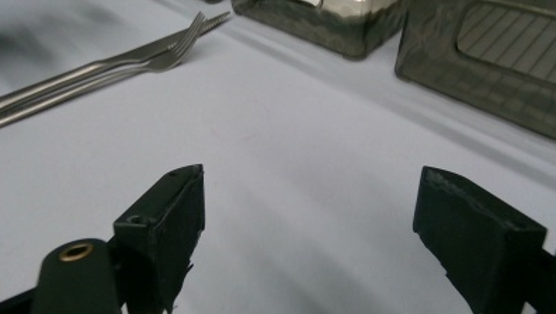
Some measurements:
Prompt: Work out how far the fork located at (162,58) is from the camera's viewpoint. A rough figure will do.
Response: 25 cm

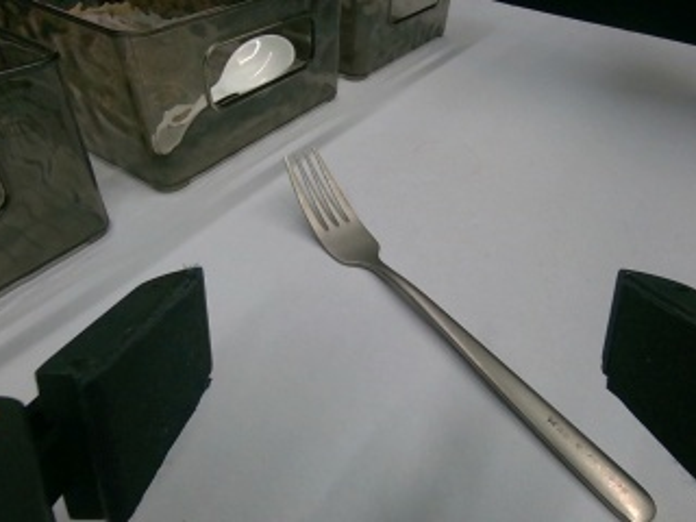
Prompt: Work out how far the white spoon located at (251,59) is from the camera's viewpoint. A rough figure will do.
Response: 27 cm

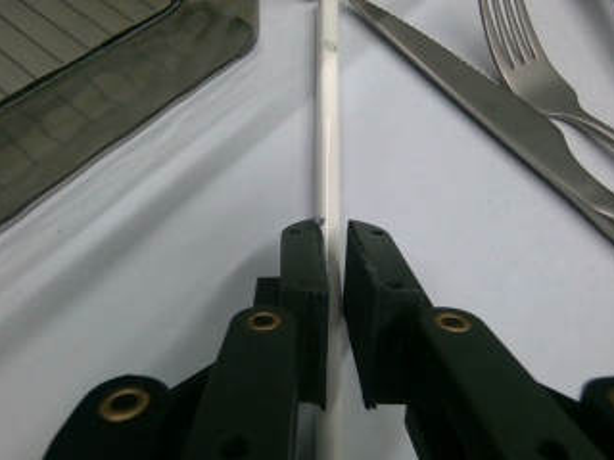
Prompt: Work out how far the chopstick located at (327,144) is from the camera's viewpoint. A rough figure will do.
Response: 13 cm

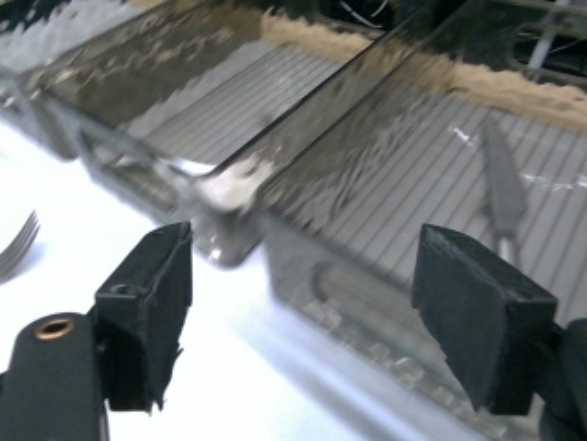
Prompt: Work out how far the slim knife-like utensil located at (505,179) is from the camera's viewpoint. A rough figure will do.
Response: 28 cm

